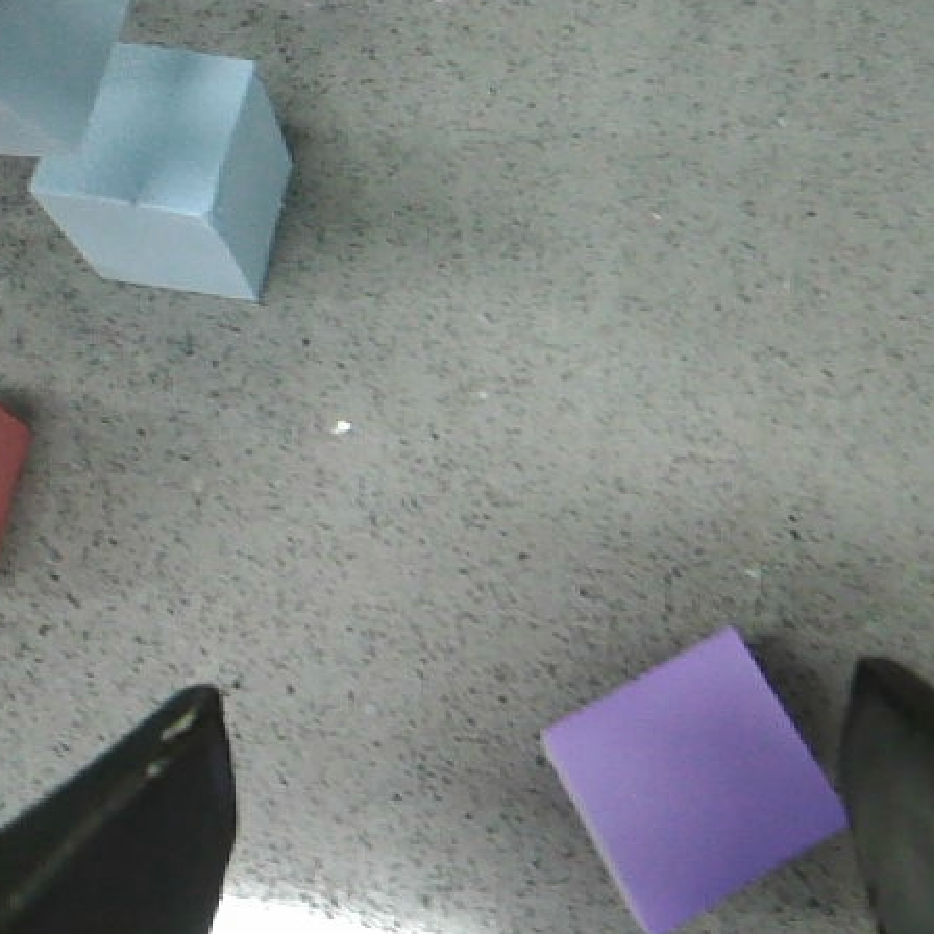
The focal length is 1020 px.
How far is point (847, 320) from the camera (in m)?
0.382
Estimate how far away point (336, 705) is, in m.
0.340
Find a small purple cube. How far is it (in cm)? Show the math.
Position in the image: (695, 784)
Edges: (592, 838), (792, 727)
Size in the image = √((792 − 592)² + (838 − 727)²) = 229 px
Physical size ≈ 6.1 cm
Distance = focal length × physical size / size in the image = 1020 × 6.1 / 229 = 27.2 cm
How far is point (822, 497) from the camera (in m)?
0.361
